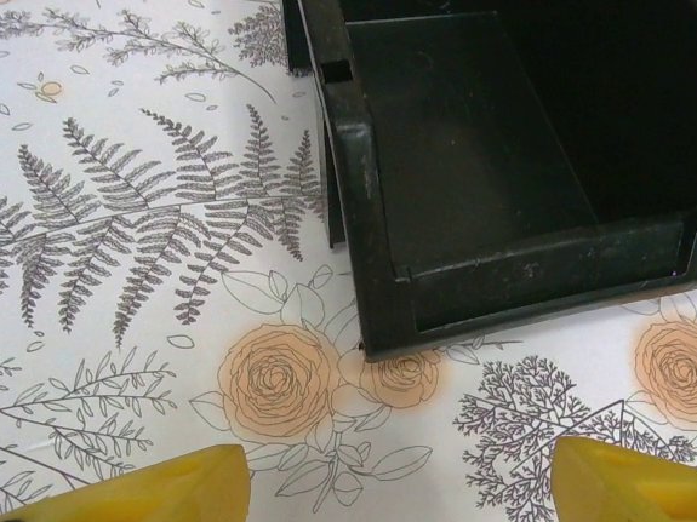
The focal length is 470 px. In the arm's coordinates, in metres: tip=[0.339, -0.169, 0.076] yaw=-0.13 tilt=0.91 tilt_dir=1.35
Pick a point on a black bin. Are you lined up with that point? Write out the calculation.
Black bin: pixel (537, 158)
Where the gripper would land if lowered straight down: (374, 483)
Gap right in the picture ≈ 0.069 m
Gap up in the picture ≈ 0.130 m
Picture right, in the arm's axes = (cos(yaw), sin(yaw)) = (cos(-0.13), sin(-0.13)) = (0.992, -0.130)
Picture up, in the arm's axes = (-sin(yaw), cos(yaw)) = (0.130, 0.992)
Move = gap right * picture right + gap up * picture up = 0.069 * (0.992, -0.130) + 0.130 * (0.130, 0.992) = (0.085, 0.120) m
Target = tip + move = (0.339, -0.169) + (0.085, 0.120) = (0.424, -0.049) m
Distance to move = sqrt(0.085^2 + 0.120^2) = 0.147 m
Lined up (within 0.02 m)? 0.147 >= 0.02, so no
